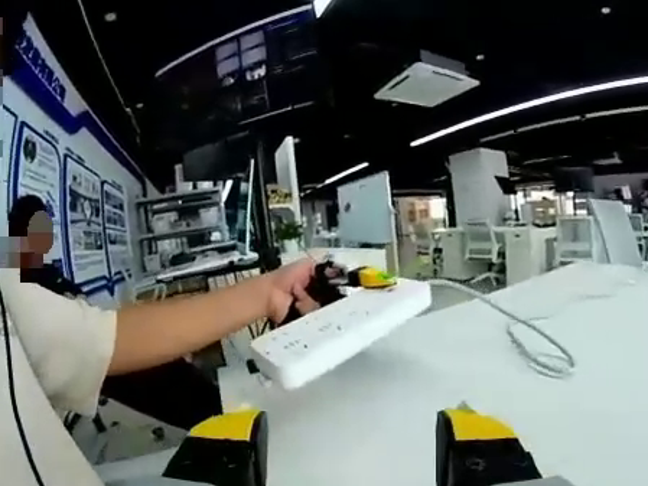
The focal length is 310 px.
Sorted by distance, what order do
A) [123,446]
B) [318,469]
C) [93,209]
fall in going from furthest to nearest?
[93,209]
[123,446]
[318,469]

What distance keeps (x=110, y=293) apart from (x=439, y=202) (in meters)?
5.496

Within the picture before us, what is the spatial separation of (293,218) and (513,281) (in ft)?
9.054

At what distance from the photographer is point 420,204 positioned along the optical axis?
5.523m

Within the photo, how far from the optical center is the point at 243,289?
0.430 meters

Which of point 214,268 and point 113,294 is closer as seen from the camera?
point 214,268

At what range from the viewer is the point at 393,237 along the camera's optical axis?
2350mm

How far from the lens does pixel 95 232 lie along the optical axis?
2.450 m

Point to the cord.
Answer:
[531,343]

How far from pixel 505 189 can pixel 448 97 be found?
6.137 ft

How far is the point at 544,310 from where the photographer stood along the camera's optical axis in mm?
460

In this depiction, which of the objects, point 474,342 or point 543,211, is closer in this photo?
point 474,342

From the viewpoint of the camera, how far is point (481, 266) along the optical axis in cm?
381.4

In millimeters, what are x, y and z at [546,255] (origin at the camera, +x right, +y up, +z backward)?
(2683, -86, -2983)

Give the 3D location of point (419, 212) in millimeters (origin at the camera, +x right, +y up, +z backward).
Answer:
(1775, 594, -5517)

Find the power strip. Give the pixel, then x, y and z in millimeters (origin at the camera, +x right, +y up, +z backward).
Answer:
(338,330), at (13, -83, -278)

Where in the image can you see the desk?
(640, 416)

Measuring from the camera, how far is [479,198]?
5487 mm

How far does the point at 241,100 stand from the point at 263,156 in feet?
0.612

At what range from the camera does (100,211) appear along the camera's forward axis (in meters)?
2.618
